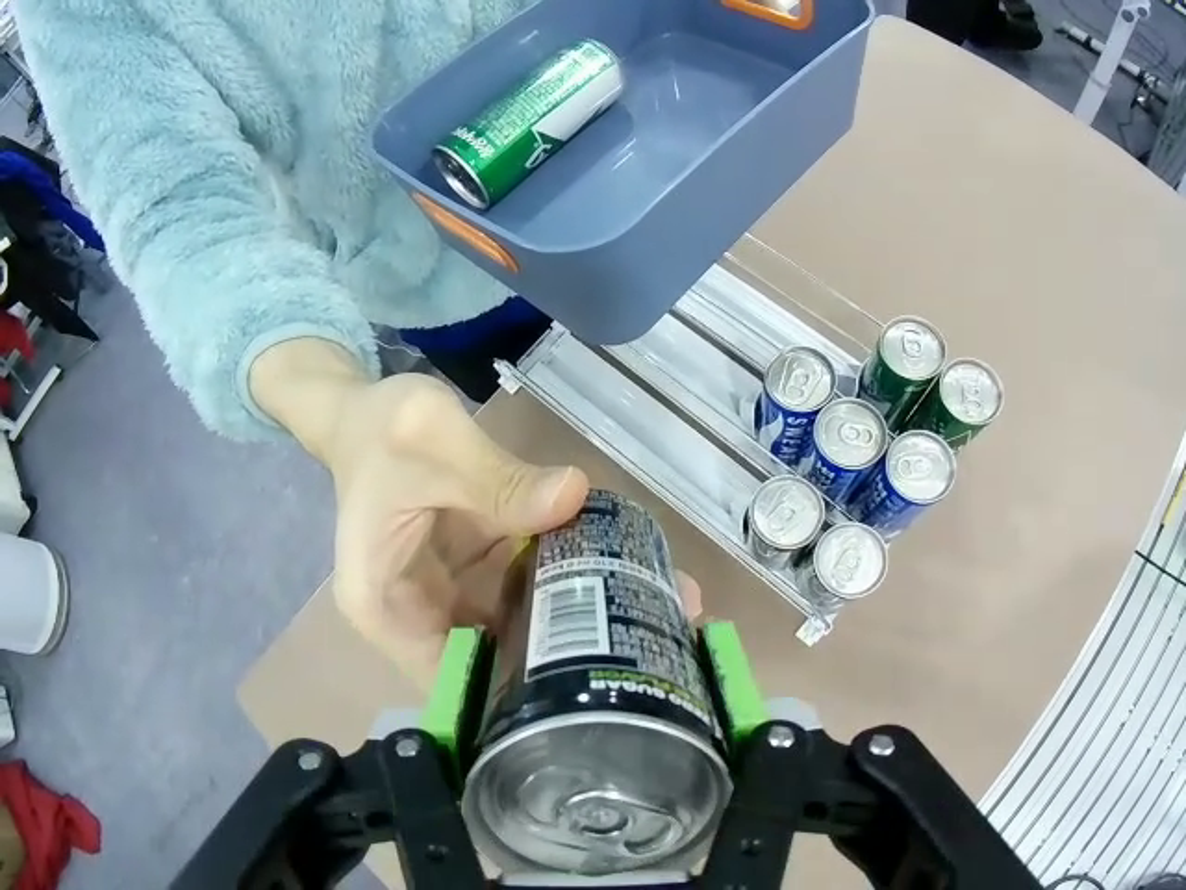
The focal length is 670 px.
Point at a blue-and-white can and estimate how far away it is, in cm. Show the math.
Pixel: (801, 379)
Endpoints: (762, 389), (817, 414)
Apparent size = √((817 - 762)² + (414 - 389)²) = 60 px
True size ≈ 4.3 cm
Depth = focal length · true size / apparent size = 670 · 4.3 / 60 = 48.0 cm
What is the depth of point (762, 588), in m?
0.55
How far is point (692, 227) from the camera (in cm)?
31.7
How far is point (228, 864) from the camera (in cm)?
6.9
